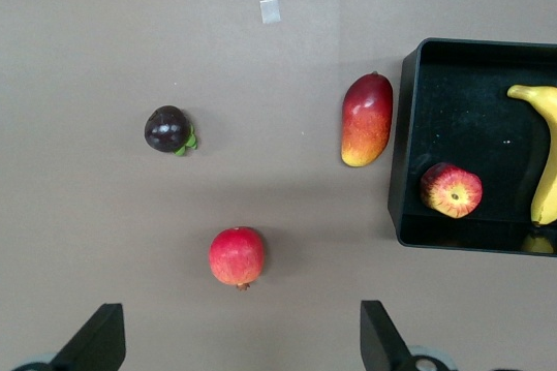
Operator: How much left-right adjustment before the fingers are lined up with the dark purple fruit? (Unit: centimetres) No need to be exact. Number only. Positive means right.
Robot: -12
Operator: How far the fingers are from the small red apple at column 451, row 190? (Unit: centimetres) No need to be exact. Number only.
Robot: 41
Operator: how far in front of the tool tip is the dark purple fruit, along the approach
(Unit: centimetres) No need to be exact. Number only.
Robot: 36
Operator: I'm the arm. In my wrist camera, how far is the dark purple fruit above or below where I'm pointing? (Unit: centimetres) No need to be exact. Number only. Use signs: + is down.
Robot: -7
